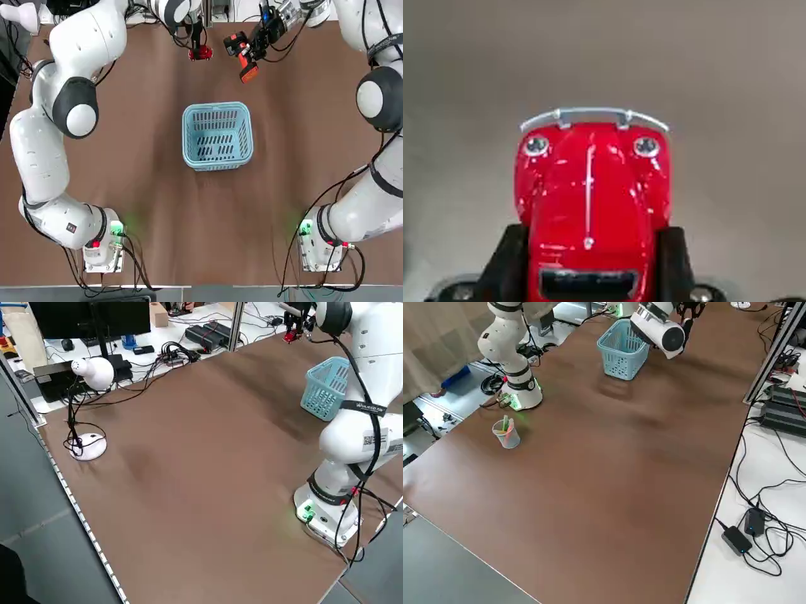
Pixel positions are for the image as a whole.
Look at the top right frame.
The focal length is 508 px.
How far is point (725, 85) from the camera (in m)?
0.414
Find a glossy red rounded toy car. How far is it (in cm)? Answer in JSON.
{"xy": [590, 289], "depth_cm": 12.6}
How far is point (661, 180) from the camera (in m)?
0.146
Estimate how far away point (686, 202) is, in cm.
43.9
